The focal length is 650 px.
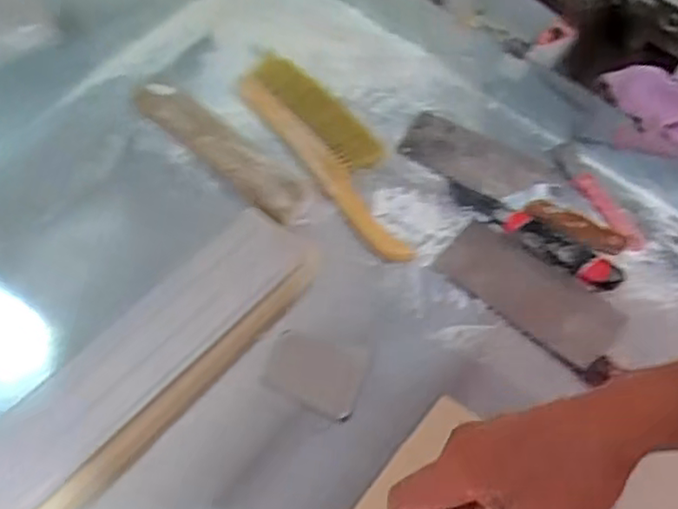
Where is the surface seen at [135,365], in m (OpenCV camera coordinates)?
(-0.211, 0.115, 0.678)

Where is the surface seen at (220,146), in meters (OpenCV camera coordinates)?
(-0.146, -0.134, 0.807)

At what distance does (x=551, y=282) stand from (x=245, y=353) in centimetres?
36.7

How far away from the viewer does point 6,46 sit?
2.189ft

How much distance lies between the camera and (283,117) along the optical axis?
0.84m

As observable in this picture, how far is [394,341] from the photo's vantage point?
714 mm

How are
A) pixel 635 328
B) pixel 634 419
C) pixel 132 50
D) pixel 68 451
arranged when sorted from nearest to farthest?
pixel 634 419
pixel 68 451
pixel 635 328
pixel 132 50

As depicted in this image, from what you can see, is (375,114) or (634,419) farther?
(375,114)

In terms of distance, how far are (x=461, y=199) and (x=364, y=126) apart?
6.26 inches

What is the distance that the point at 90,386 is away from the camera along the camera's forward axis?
0.68 metres

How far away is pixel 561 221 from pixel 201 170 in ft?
1.45

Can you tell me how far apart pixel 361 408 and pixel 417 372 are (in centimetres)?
7.6

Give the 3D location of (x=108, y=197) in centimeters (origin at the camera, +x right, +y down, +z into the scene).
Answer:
(-28.7, -7.1, 81.3)

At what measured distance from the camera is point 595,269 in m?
0.77

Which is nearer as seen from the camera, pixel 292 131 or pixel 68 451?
pixel 68 451

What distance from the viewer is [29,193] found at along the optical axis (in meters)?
0.82

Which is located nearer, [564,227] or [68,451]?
[68,451]

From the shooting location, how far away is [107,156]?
2.720 feet

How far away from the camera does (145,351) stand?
67.9 centimetres

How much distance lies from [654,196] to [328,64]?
478 mm

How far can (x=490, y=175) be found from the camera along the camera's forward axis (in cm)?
83.2

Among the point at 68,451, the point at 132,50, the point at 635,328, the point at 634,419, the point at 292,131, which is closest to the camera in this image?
the point at 634,419

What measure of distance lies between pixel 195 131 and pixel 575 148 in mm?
502
